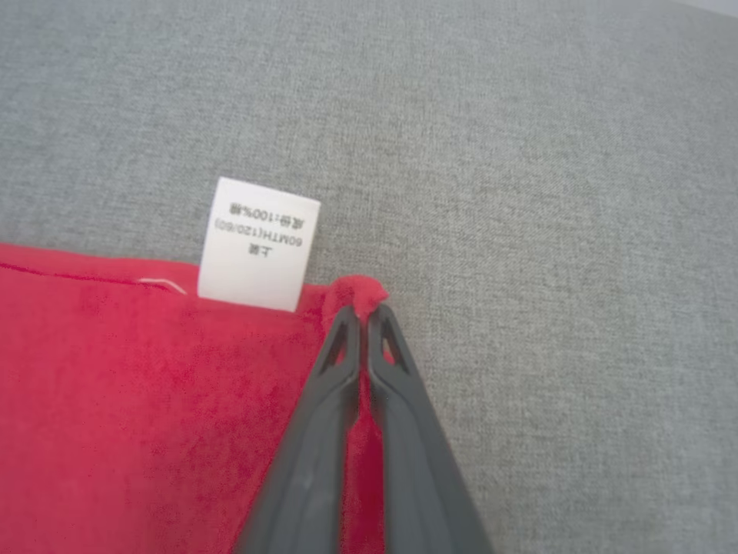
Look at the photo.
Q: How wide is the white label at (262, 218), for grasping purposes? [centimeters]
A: approx. 2.5 centimeters
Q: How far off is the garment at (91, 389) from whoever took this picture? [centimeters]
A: approx. 9.7 centimeters
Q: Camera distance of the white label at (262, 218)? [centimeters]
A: approx. 9.1 centimeters
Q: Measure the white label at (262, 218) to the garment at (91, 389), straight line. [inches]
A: approx. 2.5 inches
